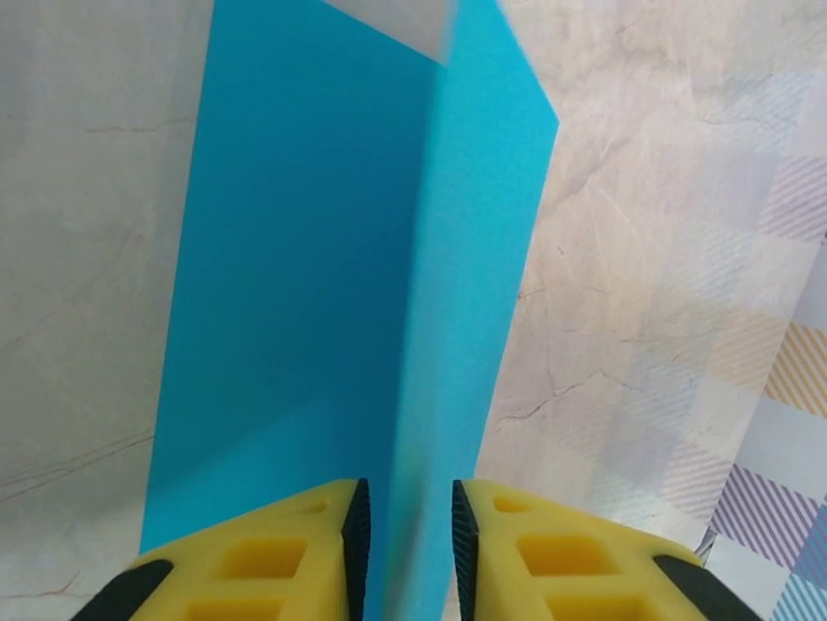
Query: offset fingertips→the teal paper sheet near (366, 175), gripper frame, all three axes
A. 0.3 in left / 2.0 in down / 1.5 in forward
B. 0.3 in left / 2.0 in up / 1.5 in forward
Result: B
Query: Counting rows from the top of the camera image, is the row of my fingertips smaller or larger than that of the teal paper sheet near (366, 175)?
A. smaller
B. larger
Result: B
